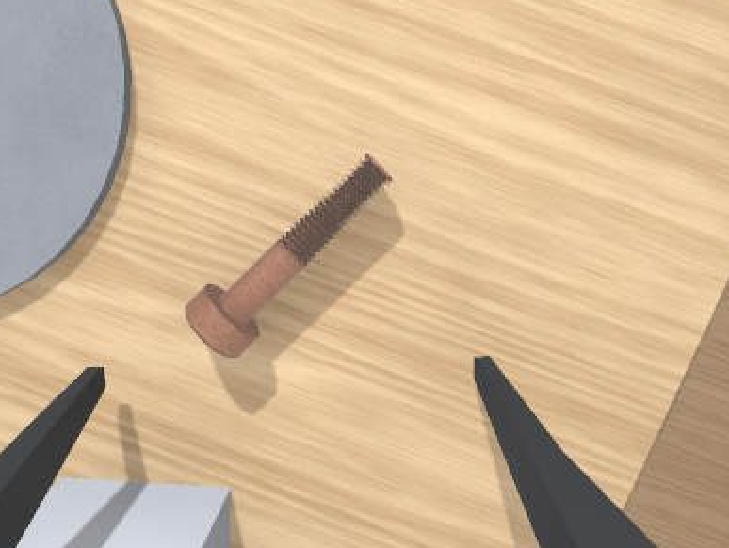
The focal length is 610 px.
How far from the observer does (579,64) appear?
0.410 feet

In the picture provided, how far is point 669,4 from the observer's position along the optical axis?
12.3cm

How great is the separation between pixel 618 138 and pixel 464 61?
0.035m

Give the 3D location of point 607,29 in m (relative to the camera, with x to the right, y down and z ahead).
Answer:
(0.049, -0.049, 0.124)

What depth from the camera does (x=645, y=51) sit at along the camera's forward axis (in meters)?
0.125

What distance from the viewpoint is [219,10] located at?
0.406 feet

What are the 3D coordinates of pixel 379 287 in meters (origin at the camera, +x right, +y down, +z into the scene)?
(0.003, 0.003, 0.131)

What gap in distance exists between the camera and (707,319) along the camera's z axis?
131 mm

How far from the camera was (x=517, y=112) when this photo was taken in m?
0.126

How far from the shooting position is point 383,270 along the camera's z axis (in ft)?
0.427

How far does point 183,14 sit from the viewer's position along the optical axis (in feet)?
0.406

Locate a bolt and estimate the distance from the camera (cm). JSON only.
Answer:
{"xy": [277, 266], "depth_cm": 11.9}
